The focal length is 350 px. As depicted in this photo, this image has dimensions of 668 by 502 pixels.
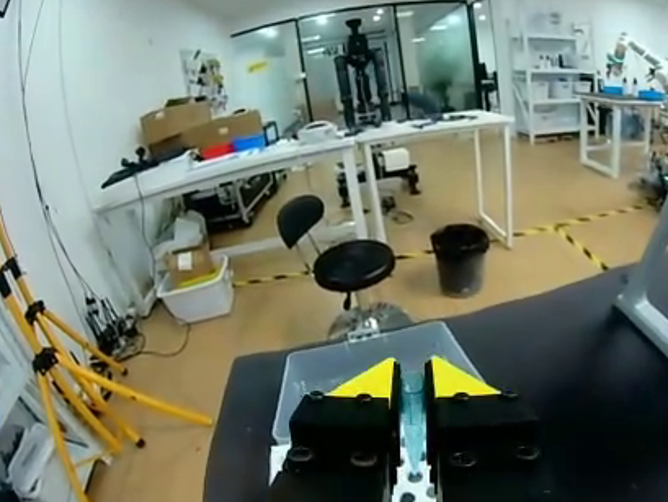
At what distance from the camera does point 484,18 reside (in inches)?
163.41

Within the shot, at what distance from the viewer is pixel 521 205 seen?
7.328 ft

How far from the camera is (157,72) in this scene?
9.064 feet

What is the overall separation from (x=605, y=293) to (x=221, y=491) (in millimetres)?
405

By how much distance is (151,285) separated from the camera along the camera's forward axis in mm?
2310

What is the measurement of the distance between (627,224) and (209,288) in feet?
8.330

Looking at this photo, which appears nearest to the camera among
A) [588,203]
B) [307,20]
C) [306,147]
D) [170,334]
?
[306,147]

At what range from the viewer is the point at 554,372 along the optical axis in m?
0.229

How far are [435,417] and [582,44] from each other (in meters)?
5.291

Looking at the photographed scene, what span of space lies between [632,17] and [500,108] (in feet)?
9.118

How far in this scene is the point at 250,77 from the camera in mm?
5160

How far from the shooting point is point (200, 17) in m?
3.595

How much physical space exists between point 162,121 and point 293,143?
4.869 feet

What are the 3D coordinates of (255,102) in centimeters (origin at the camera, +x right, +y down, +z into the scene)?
(-140.1, -241.1, 532.3)

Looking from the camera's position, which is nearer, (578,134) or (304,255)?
(304,255)

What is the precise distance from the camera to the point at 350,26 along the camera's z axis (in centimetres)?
257.7

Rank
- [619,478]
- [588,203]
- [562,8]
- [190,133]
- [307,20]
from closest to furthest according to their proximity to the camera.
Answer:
[619,478] → [588,203] → [190,133] → [562,8] → [307,20]

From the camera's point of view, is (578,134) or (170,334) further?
(578,134)

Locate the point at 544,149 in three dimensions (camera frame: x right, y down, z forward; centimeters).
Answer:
(240.7, -118.4, 336.6)

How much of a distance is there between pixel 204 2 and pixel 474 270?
4658 mm

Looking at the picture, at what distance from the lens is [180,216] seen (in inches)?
102.86

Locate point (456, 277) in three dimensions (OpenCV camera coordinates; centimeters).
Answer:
(54.0, 12.1, 147.3)

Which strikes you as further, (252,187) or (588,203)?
(252,187)
